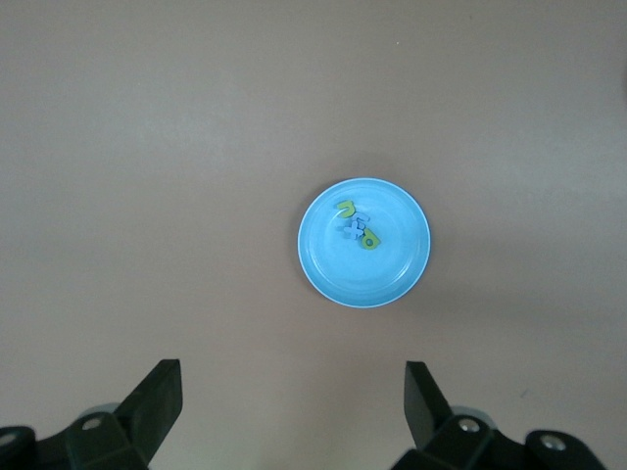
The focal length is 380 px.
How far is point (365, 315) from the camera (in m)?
0.62
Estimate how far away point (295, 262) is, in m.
0.61
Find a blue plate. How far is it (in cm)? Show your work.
Location: (364, 237)
Edges: (298, 243), (429, 243)
Apparent size = 429 - 298 = 131 px
Physical size: about 19.8 cm
Depth = focal length * physical size / apparent size = 380 * 19.8 / 131 = 57.4 cm
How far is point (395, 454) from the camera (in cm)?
65.8
